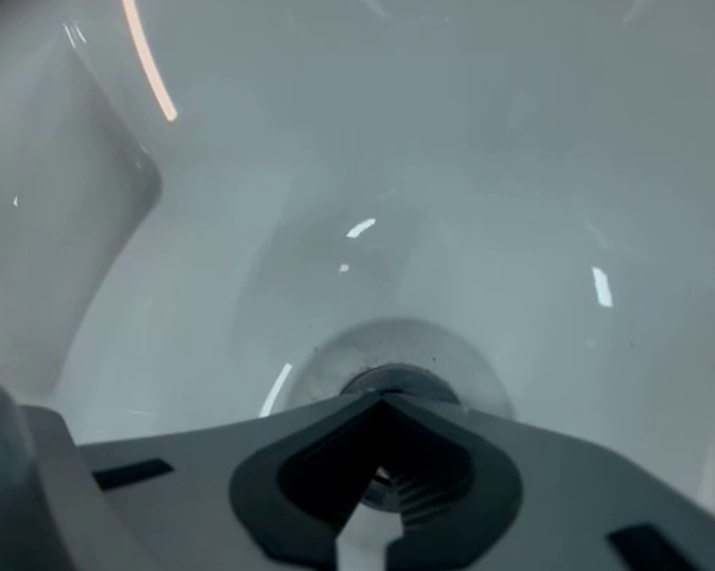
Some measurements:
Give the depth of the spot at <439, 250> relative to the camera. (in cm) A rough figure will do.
Roughly 15 centimeters.
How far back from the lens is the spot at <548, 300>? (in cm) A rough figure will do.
That's 14 centimeters.
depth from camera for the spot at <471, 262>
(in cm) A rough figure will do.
Somewhere near 14 centimeters.
